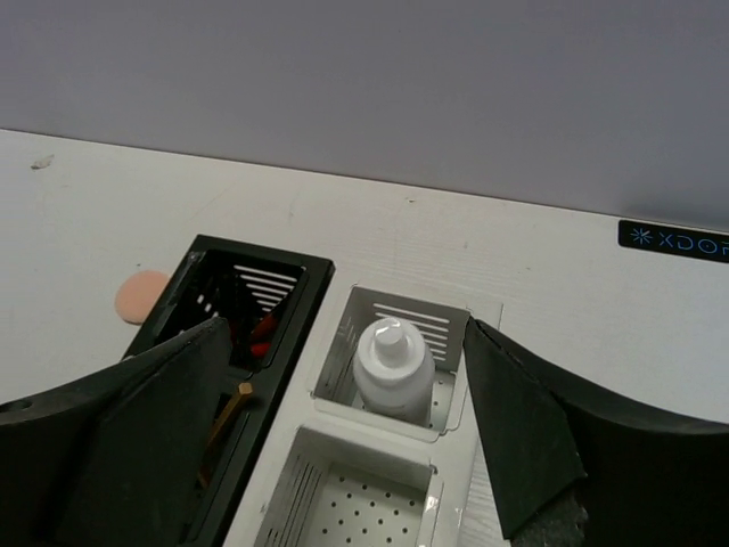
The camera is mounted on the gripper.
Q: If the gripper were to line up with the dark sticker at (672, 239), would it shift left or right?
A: Hmm, right.
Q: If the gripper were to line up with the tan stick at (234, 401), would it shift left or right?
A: Hmm, left.
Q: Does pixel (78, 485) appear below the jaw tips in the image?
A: Yes.
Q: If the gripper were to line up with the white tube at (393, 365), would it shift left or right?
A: Hmm, right.
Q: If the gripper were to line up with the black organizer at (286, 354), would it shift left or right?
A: Hmm, left.
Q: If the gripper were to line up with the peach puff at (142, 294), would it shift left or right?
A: Hmm, left.
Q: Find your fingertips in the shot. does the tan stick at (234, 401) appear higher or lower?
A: The tan stick at (234, 401) is lower in the shot.
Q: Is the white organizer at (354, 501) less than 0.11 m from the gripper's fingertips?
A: no
